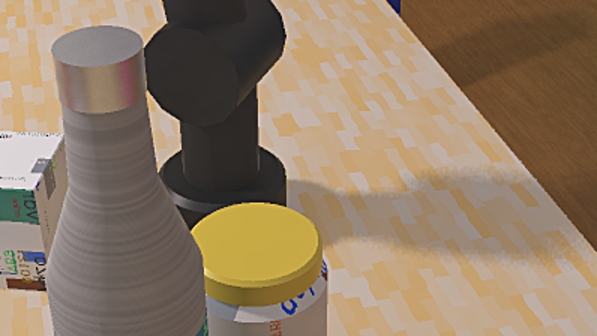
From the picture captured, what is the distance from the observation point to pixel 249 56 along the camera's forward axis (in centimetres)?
55.2

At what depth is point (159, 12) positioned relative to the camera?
0.896 metres

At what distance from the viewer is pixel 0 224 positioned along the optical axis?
0.554m

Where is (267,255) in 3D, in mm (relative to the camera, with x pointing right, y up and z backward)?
(-14, -39, -455)

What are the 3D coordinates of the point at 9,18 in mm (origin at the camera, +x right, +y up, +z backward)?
(-256, 132, -888)

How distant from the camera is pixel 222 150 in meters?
0.588

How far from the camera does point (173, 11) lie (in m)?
0.546

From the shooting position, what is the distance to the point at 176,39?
542 mm

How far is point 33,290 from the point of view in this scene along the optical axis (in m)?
0.579

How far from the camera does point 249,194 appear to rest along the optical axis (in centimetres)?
60.1

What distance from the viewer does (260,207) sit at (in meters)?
0.486

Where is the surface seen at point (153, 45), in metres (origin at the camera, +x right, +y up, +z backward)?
(-0.079, 0.067, -0.550)
